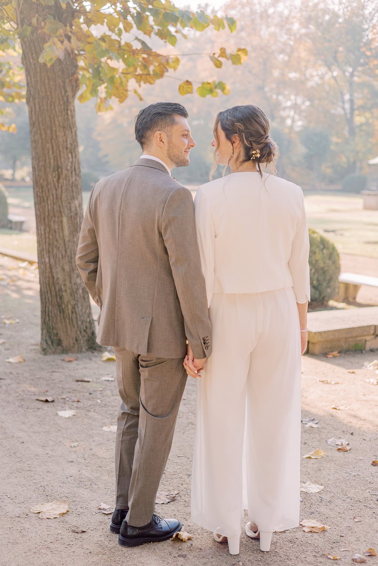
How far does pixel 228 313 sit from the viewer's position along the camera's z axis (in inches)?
95.7

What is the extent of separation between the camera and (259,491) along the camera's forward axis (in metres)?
2.62

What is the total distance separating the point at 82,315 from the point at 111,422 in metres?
1.71

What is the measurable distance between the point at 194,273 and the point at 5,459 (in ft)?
6.72

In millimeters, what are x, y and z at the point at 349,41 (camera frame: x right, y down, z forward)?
(12489, -18865, 44469)

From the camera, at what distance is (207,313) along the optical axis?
7.85ft

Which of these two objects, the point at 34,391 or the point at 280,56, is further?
the point at 280,56

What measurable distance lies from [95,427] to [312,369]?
2276mm

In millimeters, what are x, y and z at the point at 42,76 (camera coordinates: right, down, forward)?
(-1345, -1898, 5242)

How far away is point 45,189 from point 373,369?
3.57 metres

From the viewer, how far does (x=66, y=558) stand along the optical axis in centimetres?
256

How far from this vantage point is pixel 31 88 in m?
5.31

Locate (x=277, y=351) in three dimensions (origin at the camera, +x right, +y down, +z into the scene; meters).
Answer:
(0.38, 0.30, 2.47)

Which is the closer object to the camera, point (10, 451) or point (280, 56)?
point (10, 451)

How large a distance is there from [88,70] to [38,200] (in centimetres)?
131

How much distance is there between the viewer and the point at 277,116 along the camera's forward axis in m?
49.4

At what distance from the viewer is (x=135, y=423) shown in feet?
8.82

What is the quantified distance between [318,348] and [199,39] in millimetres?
58394

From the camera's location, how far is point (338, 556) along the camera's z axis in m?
2.59

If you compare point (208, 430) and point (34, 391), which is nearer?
point (208, 430)

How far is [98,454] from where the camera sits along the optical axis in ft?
12.1

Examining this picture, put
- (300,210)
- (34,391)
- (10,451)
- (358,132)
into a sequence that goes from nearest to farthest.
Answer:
(300,210) < (10,451) < (34,391) < (358,132)

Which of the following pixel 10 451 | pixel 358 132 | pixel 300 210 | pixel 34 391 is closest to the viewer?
pixel 300 210
